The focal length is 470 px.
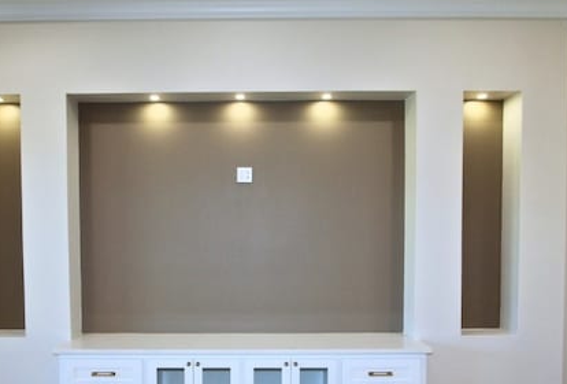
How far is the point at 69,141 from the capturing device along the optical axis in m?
3.19

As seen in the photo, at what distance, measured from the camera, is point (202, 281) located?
11.3ft

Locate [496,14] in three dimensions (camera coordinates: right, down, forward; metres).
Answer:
(1.42, -1.19, 3.46)

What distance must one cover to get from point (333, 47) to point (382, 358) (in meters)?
2.12

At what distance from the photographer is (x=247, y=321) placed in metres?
3.46

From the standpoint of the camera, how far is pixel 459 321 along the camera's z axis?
3352 millimetres

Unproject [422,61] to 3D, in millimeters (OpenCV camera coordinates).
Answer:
(937, -887, 3427)

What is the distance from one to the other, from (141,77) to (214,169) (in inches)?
32.5

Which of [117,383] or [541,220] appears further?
[541,220]

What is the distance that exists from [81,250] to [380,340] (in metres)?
2.27

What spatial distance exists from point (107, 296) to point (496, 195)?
3.02 metres

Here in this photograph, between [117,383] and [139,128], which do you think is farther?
[139,128]

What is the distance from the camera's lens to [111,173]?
3422 mm

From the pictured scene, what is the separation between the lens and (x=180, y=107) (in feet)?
11.5

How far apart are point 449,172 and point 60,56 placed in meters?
2.81

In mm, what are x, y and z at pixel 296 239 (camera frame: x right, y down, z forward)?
(89, 361, 3529)

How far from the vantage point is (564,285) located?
11.8 feet

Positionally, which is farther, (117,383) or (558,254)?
(558,254)

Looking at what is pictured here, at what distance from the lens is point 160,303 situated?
11.2 feet

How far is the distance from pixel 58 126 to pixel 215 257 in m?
1.46

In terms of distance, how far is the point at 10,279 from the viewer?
3.34 meters
